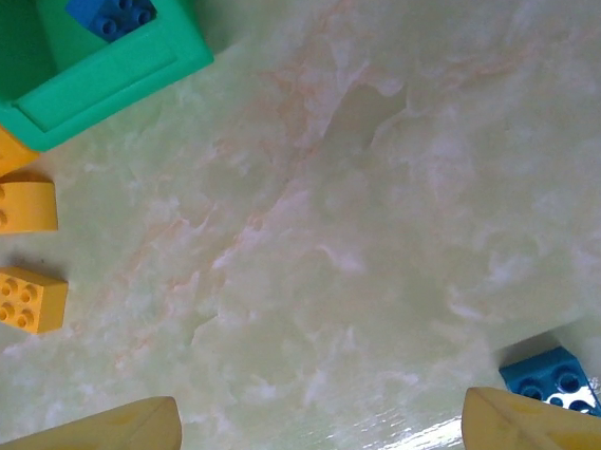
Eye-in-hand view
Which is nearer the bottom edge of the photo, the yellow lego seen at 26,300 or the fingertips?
The fingertips are closer to the bottom edge than the yellow lego seen at 26,300.

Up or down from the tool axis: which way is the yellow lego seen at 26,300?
To aim directly at the yellow lego seen at 26,300, the end effector must shift, in its own frame, down.

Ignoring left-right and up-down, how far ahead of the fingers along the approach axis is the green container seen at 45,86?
The approach-axis offset between the TCP and the green container seen at 45,86 is 0.159 m.

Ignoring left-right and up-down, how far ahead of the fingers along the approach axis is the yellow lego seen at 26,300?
The approach-axis offset between the TCP and the yellow lego seen at 26,300 is 0.148 m.

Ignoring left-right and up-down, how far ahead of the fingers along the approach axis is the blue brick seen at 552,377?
The approach-axis offset between the TCP and the blue brick seen at 552,377 is 0.073 m.

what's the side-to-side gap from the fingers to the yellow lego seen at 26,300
The side offset from the fingertips to the yellow lego seen at 26,300 works out to 0.180 m left.

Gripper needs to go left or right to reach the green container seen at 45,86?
With respect to the fingers, the green container seen at 45,86 is located on the left.

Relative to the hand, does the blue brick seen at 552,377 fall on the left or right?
To grasp the blue brick seen at 552,377, the jaws have to slide right.

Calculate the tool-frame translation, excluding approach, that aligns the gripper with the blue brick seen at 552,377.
The alignment correction needed for the blue brick seen at 552,377 in the end effector's frame is 0.106 m right and 0.056 m down.

